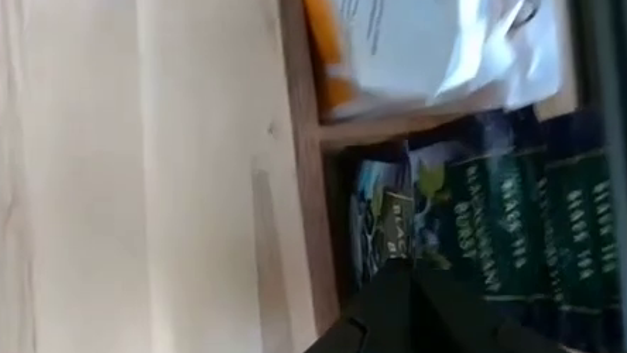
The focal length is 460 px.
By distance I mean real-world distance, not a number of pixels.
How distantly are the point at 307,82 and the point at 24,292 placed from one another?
145mm

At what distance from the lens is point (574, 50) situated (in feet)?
0.61

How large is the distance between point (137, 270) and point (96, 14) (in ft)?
0.35

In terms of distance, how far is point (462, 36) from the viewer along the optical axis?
9.9cm

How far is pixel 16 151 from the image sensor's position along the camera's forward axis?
0.20 m

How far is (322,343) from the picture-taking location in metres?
0.06

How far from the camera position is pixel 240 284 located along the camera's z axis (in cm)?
18.9

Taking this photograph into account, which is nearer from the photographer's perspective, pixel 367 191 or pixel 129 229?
pixel 367 191

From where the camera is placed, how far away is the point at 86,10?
20.6 centimetres

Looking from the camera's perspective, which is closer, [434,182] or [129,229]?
[434,182]

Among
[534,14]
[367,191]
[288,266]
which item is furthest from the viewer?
[288,266]

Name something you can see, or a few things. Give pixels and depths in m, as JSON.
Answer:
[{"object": "black sachet", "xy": [391, 247], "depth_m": 0.142}]

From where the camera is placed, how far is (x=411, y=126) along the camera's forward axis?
143mm

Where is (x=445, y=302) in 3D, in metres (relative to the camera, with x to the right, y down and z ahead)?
(0.023, 0.022, 0.076)

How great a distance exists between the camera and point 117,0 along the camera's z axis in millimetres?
206

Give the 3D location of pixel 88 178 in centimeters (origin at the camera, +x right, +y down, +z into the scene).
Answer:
(-9.1, 0.1, 19.9)

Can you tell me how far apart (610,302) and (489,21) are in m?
0.08

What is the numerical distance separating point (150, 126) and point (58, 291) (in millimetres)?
76
